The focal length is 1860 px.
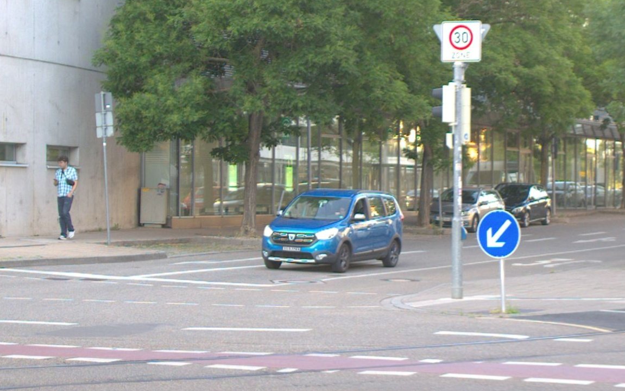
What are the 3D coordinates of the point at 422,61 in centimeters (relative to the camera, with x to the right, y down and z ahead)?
(278, -338, 4747)

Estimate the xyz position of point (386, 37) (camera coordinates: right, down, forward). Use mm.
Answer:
(1844, -3886, 46254)

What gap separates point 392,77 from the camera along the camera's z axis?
45414mm

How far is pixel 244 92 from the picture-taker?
53376 mm

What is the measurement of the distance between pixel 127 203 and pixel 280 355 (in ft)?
77.4

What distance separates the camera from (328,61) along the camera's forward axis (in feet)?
143

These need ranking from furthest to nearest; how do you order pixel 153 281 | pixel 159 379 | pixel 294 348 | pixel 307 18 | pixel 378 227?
1. pixel 307 18
2. pixel 378 227
3. pixel 153 281
4. pixel 294 348
5. pixel 159 379

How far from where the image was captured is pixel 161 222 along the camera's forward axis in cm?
5284

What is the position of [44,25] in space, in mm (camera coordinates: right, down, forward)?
(-6322, -3986, 43753)

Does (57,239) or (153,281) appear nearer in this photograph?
(153,281)

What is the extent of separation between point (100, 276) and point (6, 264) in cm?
197

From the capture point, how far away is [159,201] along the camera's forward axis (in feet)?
173

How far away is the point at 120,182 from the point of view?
48847 mm

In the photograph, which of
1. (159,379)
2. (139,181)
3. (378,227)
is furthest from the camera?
(139,181)

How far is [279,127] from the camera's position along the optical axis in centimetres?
4853

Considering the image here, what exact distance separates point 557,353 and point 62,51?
1075 inches

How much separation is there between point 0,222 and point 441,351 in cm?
2388

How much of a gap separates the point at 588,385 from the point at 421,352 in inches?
147

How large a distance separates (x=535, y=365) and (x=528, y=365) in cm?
7

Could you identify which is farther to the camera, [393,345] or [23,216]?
[23,216]

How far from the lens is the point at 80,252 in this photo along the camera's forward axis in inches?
1641

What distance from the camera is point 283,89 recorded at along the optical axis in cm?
4430

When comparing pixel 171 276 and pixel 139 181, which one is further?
pixel 139 181
